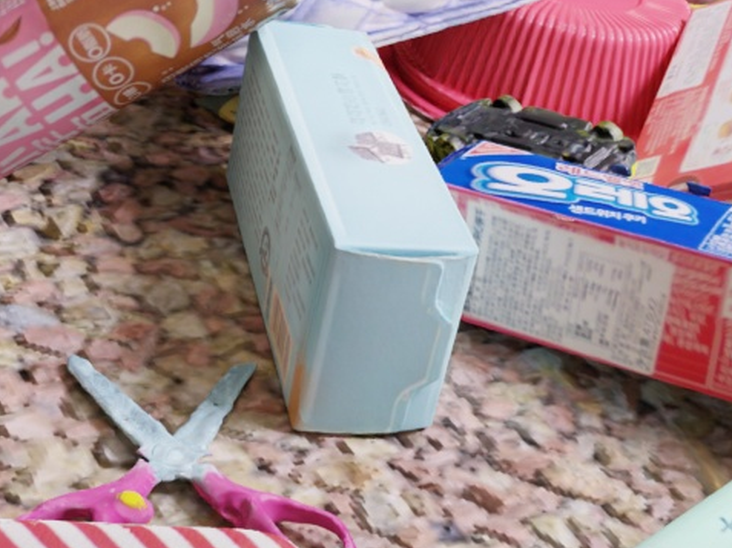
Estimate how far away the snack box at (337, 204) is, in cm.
52.1
